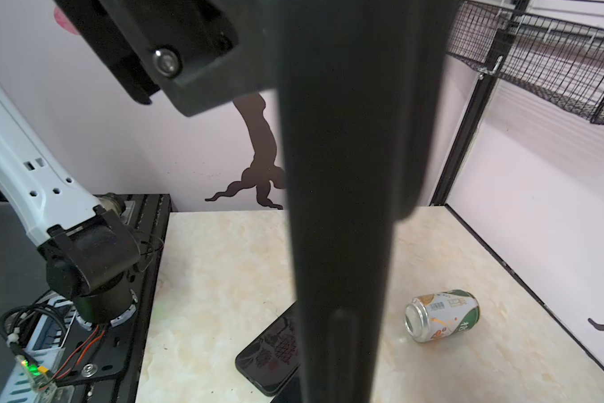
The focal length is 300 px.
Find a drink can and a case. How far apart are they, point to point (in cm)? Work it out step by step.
Drink can: at (440, 315), depth ≈ 45.7 cm
Case: at (268, 355), depth ≈ 41.7 cm
Offset across the image ≈ 25.7 cm
Depth offset = 45.7 - 41.7 = 4.0 cm
Distance = sqrt(offset across the image^2 + depth offset^2) = sqrt(25.7^2 + 4.0^2) = 26.0 cm
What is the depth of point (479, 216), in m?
0.797
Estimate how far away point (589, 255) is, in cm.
56.6
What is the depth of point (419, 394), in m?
0.419
